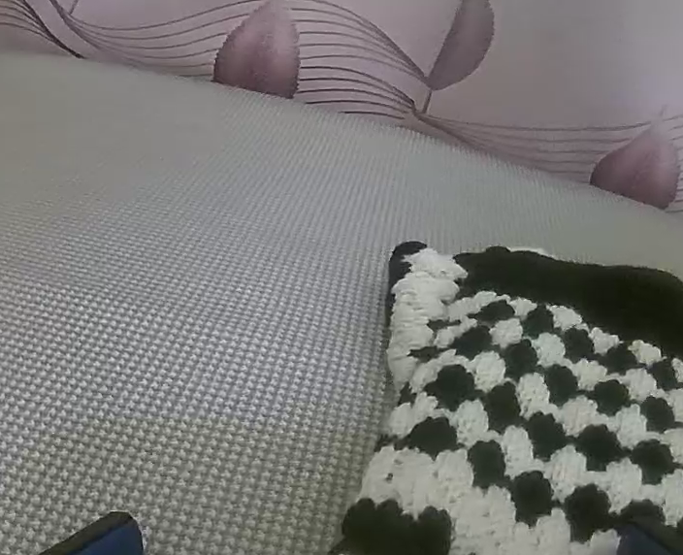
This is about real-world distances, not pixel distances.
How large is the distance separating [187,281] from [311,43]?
0.246 m

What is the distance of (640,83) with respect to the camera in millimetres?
395

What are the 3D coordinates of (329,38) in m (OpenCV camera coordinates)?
(-0.009, -0.149, 0.432)

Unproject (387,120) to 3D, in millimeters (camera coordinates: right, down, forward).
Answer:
(28, -99, 445)

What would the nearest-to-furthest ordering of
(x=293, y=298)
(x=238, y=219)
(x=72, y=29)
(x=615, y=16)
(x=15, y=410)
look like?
(x=15, y=410) → (x=293, y=298) → (x=238, y=219) → (x=615, y=16) → (x=72, y=29)

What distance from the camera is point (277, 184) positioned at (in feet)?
1.080

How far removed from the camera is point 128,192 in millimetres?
295

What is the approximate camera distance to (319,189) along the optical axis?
33.3 cm

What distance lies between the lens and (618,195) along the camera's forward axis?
0.432 m

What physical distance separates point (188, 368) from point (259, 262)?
70 mm

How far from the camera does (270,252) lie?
271mm

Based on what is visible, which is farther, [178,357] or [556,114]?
[556,114]

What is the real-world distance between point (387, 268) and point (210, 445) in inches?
4.86

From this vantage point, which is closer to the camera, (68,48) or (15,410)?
(15,410)

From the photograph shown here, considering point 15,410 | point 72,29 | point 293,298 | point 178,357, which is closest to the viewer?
point 15,410

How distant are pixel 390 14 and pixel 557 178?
0.143 metres

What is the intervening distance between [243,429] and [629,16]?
12.99 inches

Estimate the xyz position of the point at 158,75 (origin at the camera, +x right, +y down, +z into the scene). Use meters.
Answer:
(-0.121, -0.134, 0.451)

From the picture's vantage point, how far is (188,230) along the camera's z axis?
10.78 inches

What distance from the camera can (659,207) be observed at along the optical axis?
434 mm

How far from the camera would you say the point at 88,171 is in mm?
306

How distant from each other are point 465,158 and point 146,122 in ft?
0.600

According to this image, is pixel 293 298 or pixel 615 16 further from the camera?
pixel 615 16
